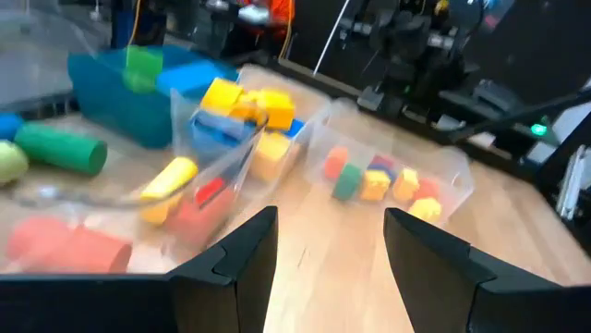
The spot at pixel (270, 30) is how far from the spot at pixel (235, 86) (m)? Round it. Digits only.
2.36
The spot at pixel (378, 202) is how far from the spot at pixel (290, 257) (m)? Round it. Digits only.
0.15
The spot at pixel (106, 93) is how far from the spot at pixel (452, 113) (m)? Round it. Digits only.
0.96
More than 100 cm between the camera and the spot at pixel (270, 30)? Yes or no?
yes
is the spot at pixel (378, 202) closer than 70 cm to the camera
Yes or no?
yes
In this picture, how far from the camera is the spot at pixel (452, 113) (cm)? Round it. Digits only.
96
